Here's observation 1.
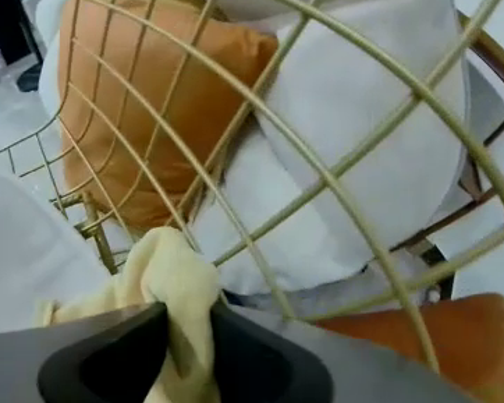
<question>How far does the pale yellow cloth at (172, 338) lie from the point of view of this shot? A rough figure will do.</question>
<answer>The depth is 97 millimetres.</answer>
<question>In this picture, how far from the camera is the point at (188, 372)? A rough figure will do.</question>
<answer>It's 93 millimetres away.</answer>
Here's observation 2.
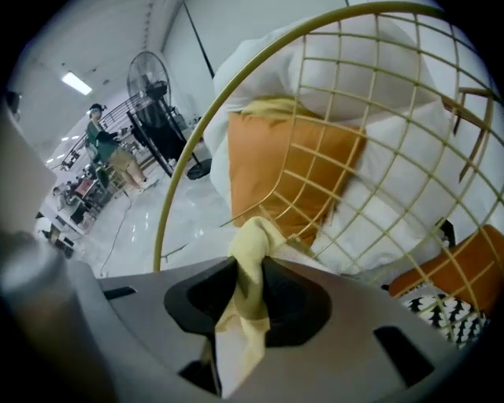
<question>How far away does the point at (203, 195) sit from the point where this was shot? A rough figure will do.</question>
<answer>Around 1214 millimetres.</answer>
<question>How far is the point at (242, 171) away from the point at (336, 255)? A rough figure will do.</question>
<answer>My estimate is 470 millimetres.</answer>
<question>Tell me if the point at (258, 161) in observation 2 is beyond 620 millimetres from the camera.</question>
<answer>no</answer>
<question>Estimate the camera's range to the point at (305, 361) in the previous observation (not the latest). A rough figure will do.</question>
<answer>The camera is 59 millimetres from the point at (305, 361) in the previous observation (not the latest).</answer>
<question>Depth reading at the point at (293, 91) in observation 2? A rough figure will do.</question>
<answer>I'd say 223 millimetres.</answer>
